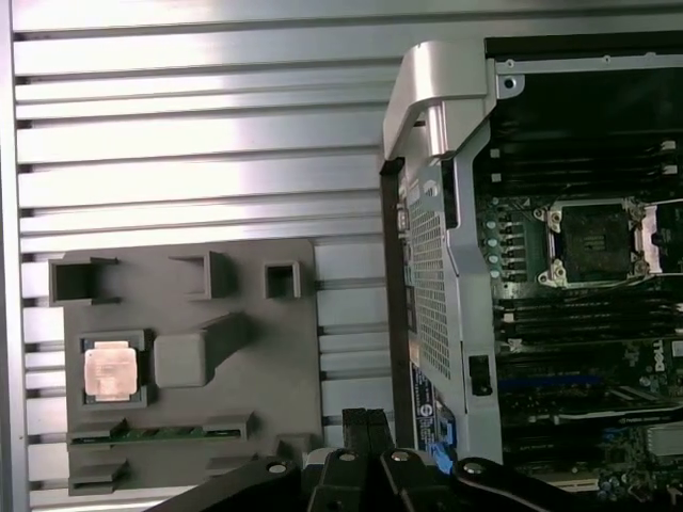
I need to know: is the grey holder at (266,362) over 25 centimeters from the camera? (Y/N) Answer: Y
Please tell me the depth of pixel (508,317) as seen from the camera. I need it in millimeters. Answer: 339 millimeters
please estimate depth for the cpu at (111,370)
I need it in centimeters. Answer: 34.7 centimeters
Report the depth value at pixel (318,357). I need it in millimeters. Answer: 370 millimeters
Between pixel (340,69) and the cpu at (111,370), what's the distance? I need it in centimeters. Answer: 32.7 centimeters
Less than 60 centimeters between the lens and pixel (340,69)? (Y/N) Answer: Y
